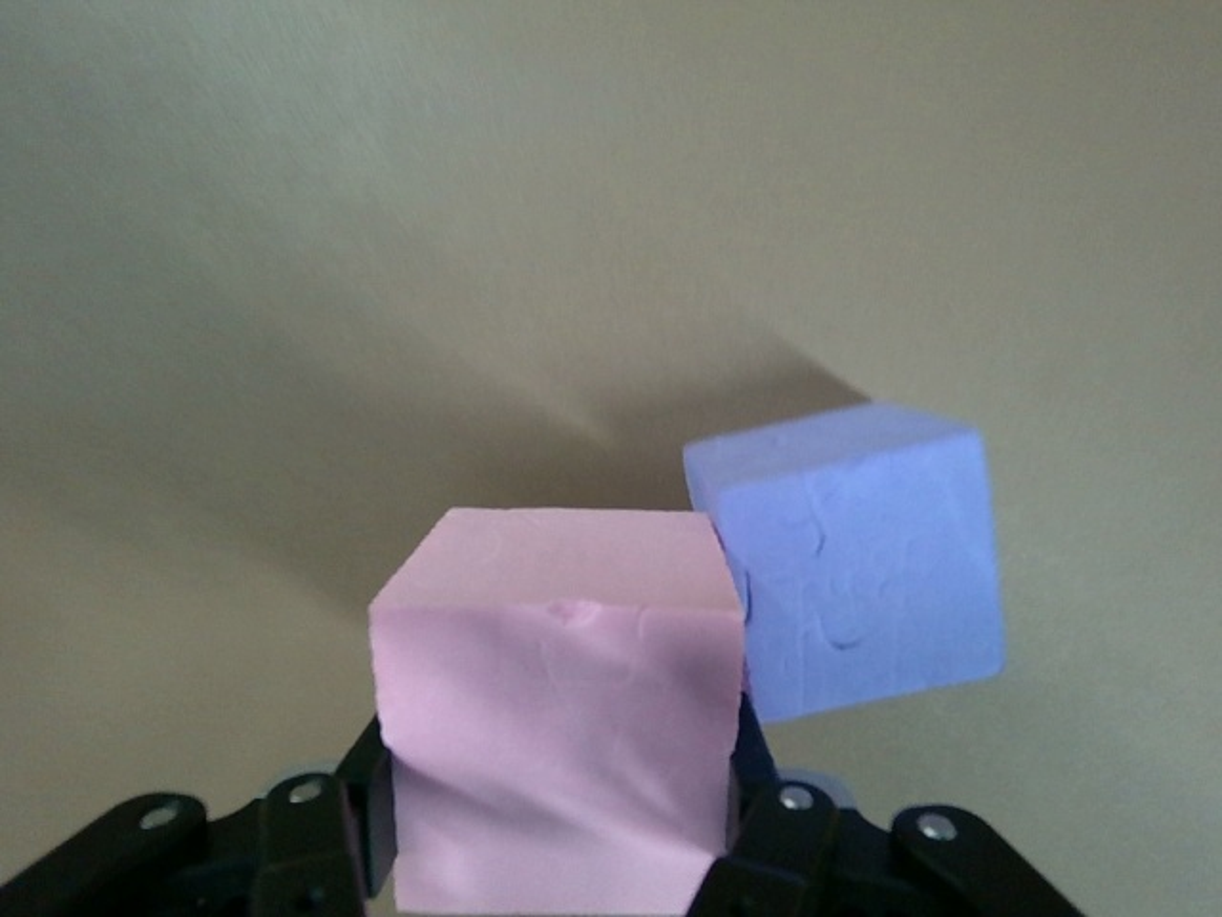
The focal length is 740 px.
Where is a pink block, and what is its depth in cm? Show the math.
Position in the image: (558, 648)
Opposite edges: (379, 712), (736, 712)
Apparent size = 736 - 379 = 357 px
Actual size: about 5.9 cm
Depth = focal length * actual size / apparent size = 740 * 5.9 / 357 = 12.2 cm
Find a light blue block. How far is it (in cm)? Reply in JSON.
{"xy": [850, 514], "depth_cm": 16.2}
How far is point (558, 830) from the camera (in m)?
0.125
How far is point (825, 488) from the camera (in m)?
0.161
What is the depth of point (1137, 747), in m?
0.244
